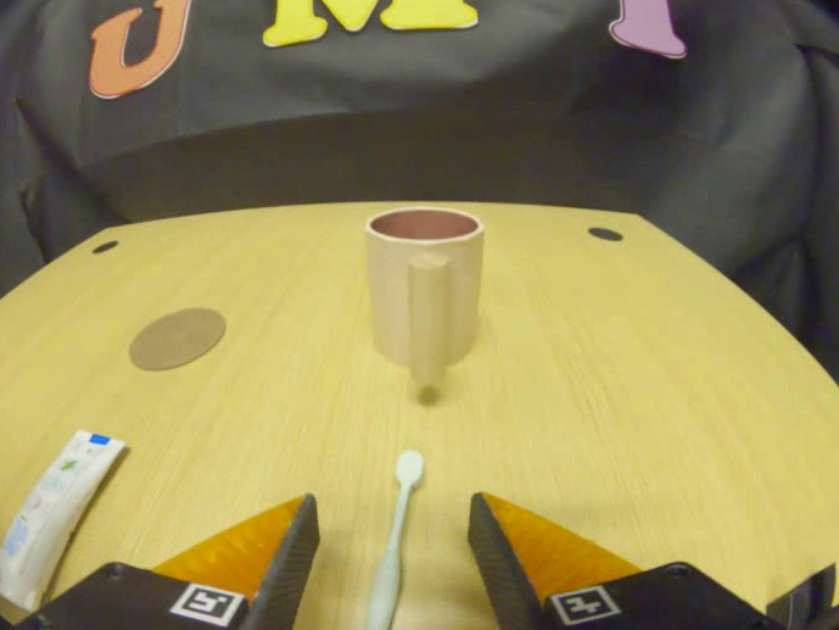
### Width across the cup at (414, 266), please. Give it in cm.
7.5 centimetres

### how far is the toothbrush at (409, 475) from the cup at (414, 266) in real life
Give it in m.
0.129 metres

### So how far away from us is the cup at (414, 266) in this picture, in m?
0.212 metres

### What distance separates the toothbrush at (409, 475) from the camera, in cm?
19.9 centimetres

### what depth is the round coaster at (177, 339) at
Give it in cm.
32.5 centimetres

